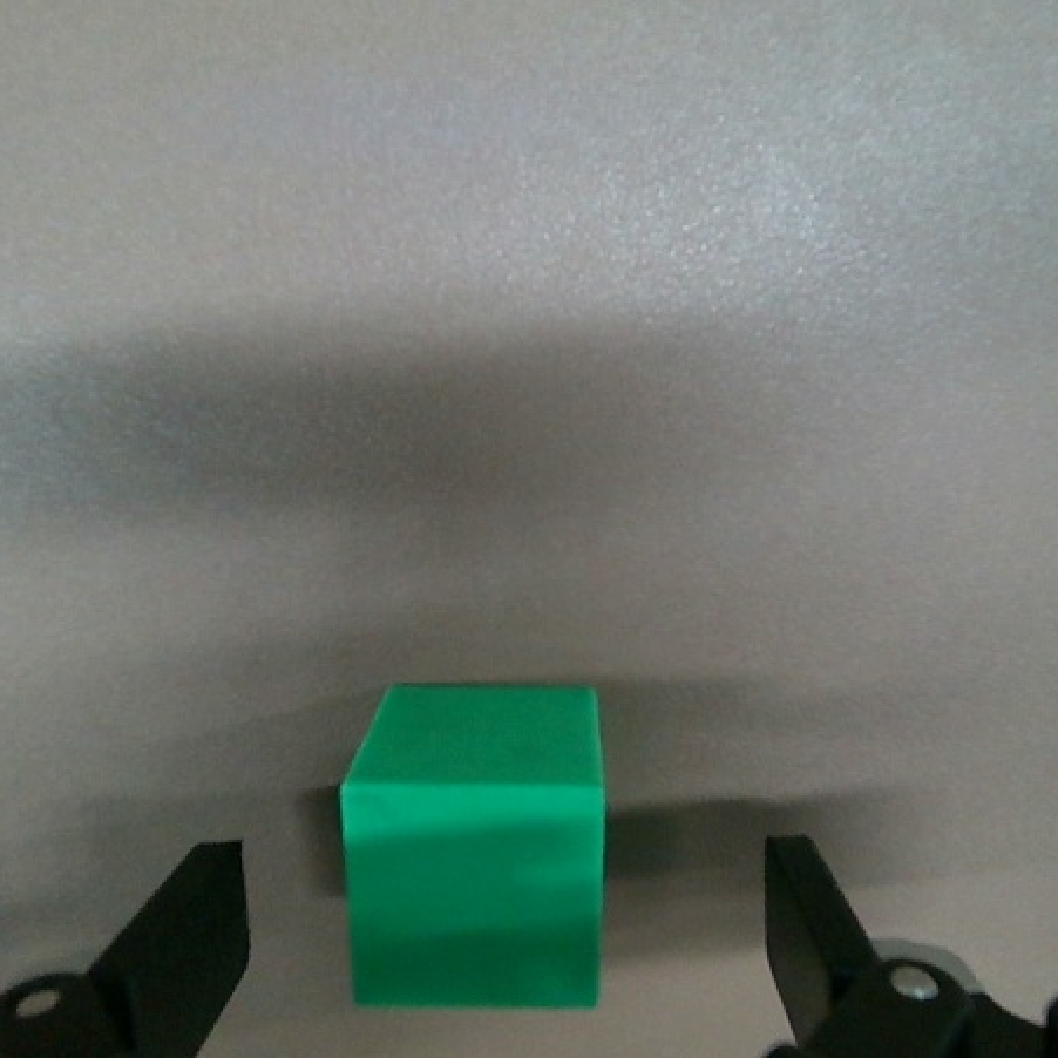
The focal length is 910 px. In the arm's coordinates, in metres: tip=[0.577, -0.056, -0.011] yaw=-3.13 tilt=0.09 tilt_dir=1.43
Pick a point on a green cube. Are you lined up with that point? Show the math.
Green cube: pixel (475, 782)
Going straight down, the gripper lands at: (506, 857)
Error right in the image ≈ -0.002 m
Error up in the image ≈ 0.033 m
Image right, in the arm's axes = (cos(yaw), sin(yaw)) = (cos(-3.13), sin(-3.13)) = (-1.000, -0.012)
Image up, in the arm's axes = (-sin(yaw), cos(yaw)) = (0.012, -1.000)
Move = error right × image right + error up × image up = -0.002 × (-1.000, -0.012) + 0.033 × (0.012, -1.000) = (0.002, -0.033) m
New position = tip + move = (0.577, -0.056) + (0.002, -0.033) = (0.579, -0.089) m
Distance to move = √(0.002² + (-0.033)²) = 0.033 m
Lined up (within 0.02 m)? 0.033 ≥ 0.02, so no
